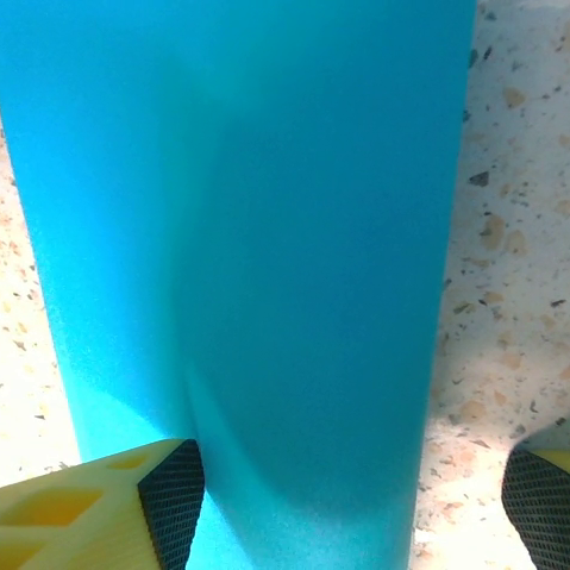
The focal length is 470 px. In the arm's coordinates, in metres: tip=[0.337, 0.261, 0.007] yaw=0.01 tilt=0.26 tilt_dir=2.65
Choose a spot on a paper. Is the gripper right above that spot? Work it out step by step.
Paper: at (248, 237)
Spot straight below the gripper: (362, 460)
Offset right in the image ~ -0.020 m
Offset up in the image ~ 0.045 m
Image right, in the arm's axes = (cos(yaw), sin(yaw)) = (cos(0.01), sin(0.01)) = (1.000, 0.010)
Image up, in the arm's axes = (-sin(yaw), cos(yaw)) = (-0.010, 1.000)
Move = offset right * image right + offset up * image up = -0.020 * (1.000, 0.010) + 0.045 * (-0.010, 1.000) = (-0.020, 0.045) m
New position = tip + move = (0.337, 0.261) + (-0.020, 0.045) = (0.317, 0.306) m
Distance to move = sqrt((-0.020)**2 + 0.045**2) = 0.049 m
Lined up (within 0.02 m)? 0.049 >= 0.02, so no
